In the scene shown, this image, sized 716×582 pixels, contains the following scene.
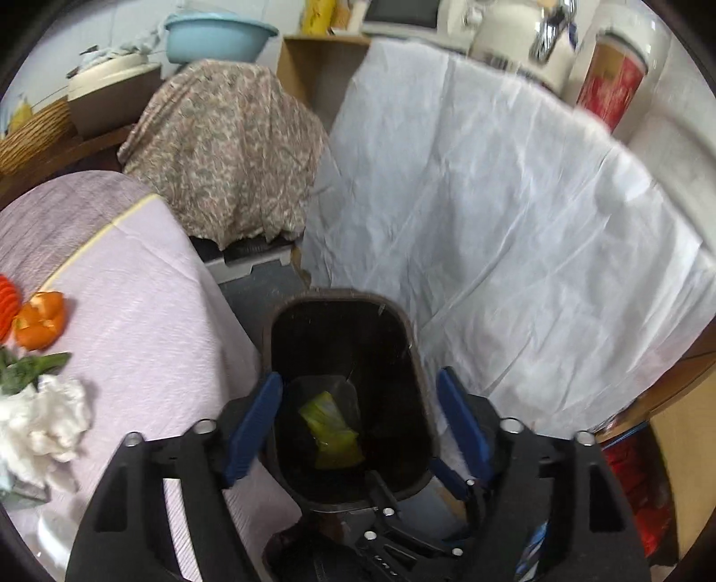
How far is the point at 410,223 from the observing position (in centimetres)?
44.9

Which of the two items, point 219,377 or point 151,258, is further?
point 151,258

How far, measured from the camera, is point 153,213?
21.1cm

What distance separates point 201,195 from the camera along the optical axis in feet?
2.067

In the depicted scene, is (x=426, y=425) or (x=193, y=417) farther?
(x=426, y=425)

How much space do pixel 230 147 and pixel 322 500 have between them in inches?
29.64

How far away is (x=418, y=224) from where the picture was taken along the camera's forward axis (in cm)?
43.4

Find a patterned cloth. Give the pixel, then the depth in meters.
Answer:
(223, 148), 0.561 meters

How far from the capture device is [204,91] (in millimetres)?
423

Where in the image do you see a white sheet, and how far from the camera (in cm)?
[492,201], 31.5 cm

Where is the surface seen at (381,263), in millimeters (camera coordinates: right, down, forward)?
(43, -73, 541)

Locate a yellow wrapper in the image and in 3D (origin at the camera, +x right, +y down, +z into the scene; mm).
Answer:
(333, 432), at (-55, 281, 538)

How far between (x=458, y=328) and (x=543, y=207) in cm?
21.4

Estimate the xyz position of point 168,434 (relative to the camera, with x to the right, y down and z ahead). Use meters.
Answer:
(-0.110, 0.077, 0.116)

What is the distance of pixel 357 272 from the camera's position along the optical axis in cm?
60.6

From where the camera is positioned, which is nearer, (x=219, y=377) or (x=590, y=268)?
(x=219, y=377)

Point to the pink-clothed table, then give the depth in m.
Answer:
(134,291), 0.160 m

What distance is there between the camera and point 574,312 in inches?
9.95

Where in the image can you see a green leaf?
(31, 365)

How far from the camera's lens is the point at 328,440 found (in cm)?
52.4

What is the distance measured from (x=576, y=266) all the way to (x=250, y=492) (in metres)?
0.370

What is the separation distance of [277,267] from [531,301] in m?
0.989

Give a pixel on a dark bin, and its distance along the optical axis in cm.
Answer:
(405, 334), 40.1 cm
